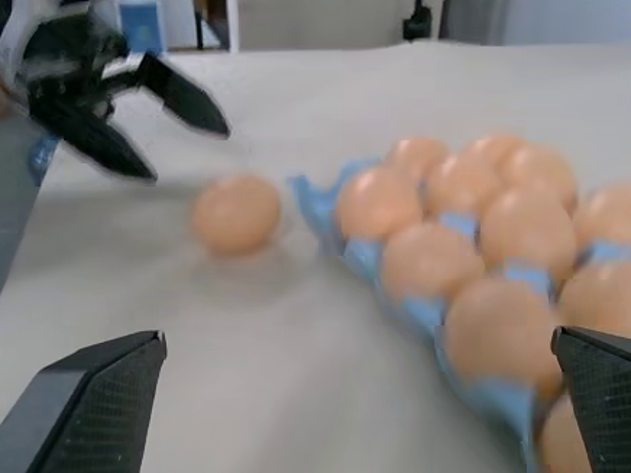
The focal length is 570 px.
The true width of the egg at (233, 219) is 45 mm.
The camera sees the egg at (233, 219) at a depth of 277 mm.
